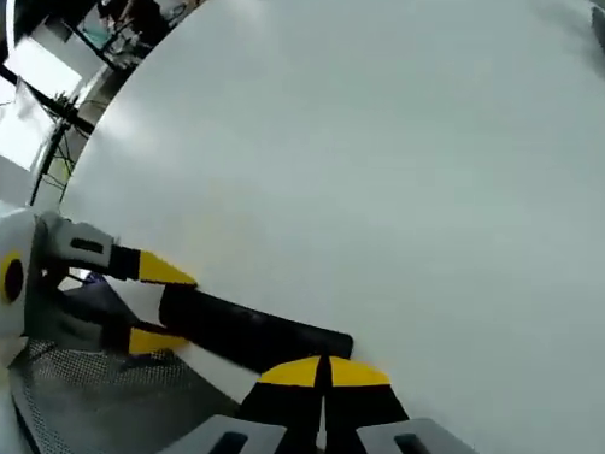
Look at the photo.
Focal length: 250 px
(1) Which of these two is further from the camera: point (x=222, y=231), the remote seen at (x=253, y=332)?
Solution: point (x=222, y=231)
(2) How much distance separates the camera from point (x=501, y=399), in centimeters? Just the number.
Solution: 8.6
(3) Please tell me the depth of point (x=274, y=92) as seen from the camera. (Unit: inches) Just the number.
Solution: 8.8
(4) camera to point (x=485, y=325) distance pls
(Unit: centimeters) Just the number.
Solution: 10.6
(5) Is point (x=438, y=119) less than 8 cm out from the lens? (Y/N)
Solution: N
